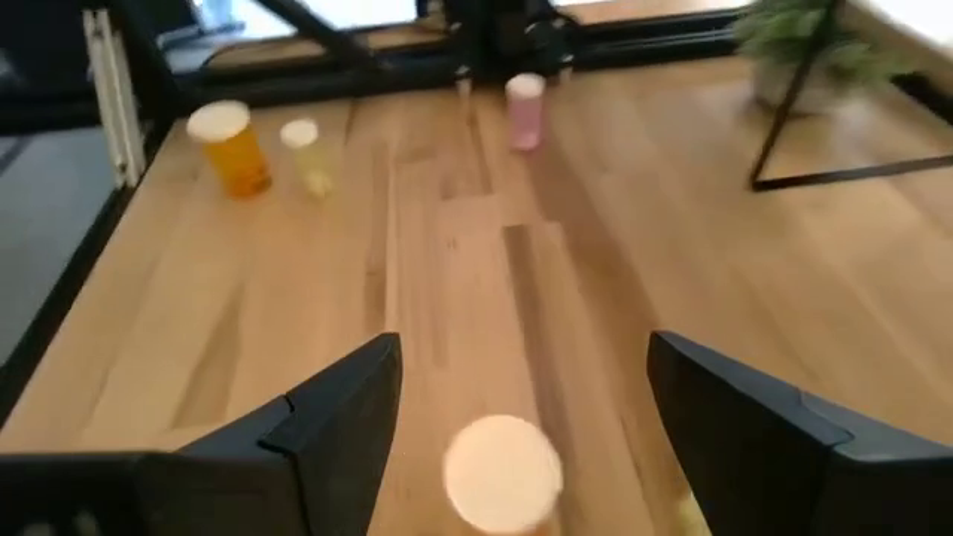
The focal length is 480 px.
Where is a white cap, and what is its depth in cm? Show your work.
Pixel: (501, 459)
Opposite edges: (444, 474), (562, 474)
Size in the image = 562 − 444 = 118 px
Actual size ≈ 4.6 cm
Depth = focal length × actual size ÷ size in the image = 480 × 4.6 ÷ 118 = 18.7 cm
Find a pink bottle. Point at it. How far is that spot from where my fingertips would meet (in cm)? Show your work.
Where the fingertips would meet: pixel (533, 351), depth ≈ 10.9 cm
Pink bottle: pixel (527, 84), depth ≈ 39.3 cm
Ahead = object depth − fingertip depth = 39.3 − 10.9 = 28.4 cm
Right of the fingertips ≈ 2.3 cm
Down from the fingertips ≈ -16.9 cm
Straight-line distance = √(ahead² + right² + down²) = √(28.4² + 2.3² + (-16.9)²) = 33.1 cm
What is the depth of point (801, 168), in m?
0.393
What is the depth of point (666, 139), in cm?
42.9
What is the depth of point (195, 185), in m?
0.425
